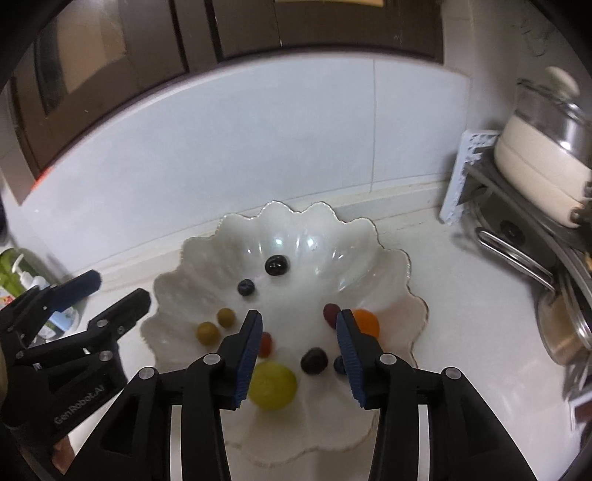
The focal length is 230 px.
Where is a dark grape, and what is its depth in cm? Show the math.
Location: (276, 265)
Endpoints: (264, 266), (289, 263)
Span in the image = sqrt((289 - 264)^2 + (266 - 263)^2) = 25 px
Real span: about 3.1 cm
Depth = focal length * real span / span in the image = 230 * 3.1 / 25 = 28.5 cm
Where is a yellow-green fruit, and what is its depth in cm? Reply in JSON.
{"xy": [272, 385], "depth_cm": 17.0}
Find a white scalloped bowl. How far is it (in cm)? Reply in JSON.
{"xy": [355, 237], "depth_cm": 26.3}
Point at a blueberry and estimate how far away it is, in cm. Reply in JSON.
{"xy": [246, 287], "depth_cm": 27.4}
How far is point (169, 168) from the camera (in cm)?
23.3
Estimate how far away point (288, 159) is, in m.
0.268
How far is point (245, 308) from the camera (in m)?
0.272
